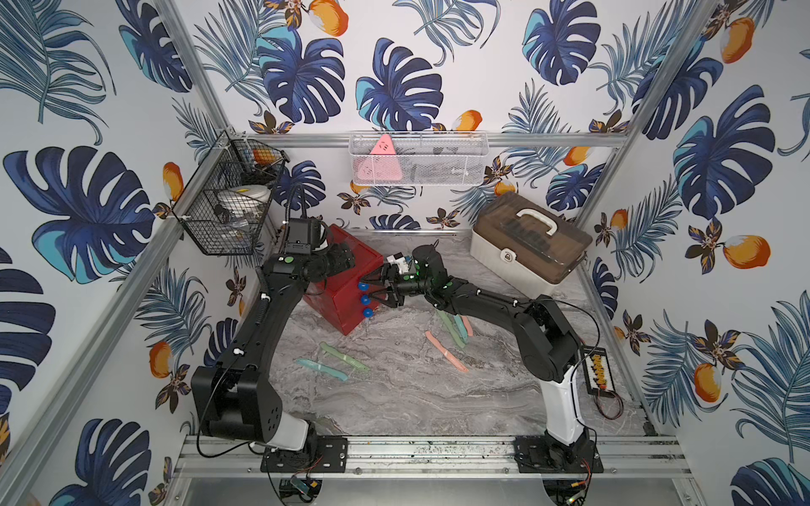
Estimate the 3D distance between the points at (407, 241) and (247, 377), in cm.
86.4
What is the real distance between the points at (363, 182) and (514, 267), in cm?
52.8
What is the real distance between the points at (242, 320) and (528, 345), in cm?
91.7
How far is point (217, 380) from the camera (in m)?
0.416
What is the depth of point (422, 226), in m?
1.280
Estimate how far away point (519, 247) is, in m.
0.967
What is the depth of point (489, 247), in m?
1.029
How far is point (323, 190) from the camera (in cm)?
113.6
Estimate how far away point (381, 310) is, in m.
1.020
